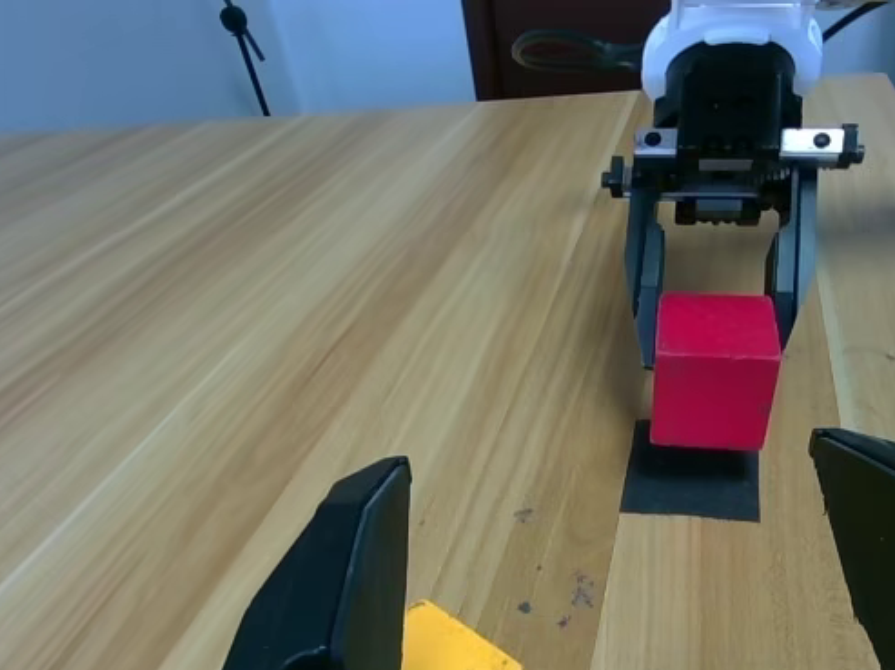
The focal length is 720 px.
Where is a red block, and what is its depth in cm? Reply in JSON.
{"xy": [716, 353], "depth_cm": 23.3}
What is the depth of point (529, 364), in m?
0.347
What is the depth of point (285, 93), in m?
2.141
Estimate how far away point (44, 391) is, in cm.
37.9
